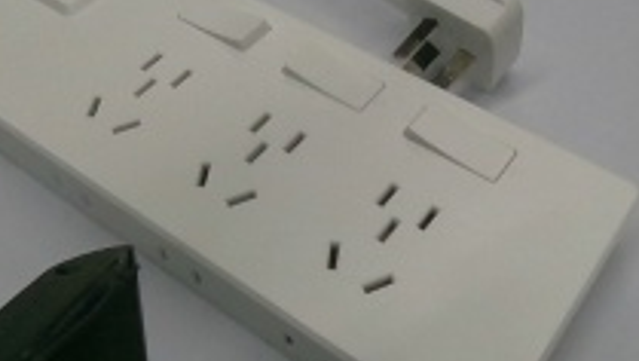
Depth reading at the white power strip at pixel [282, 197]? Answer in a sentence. That's 0.178 metres.
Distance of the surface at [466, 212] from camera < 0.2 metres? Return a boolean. true
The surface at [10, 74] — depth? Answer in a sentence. That's 0.211 metres.
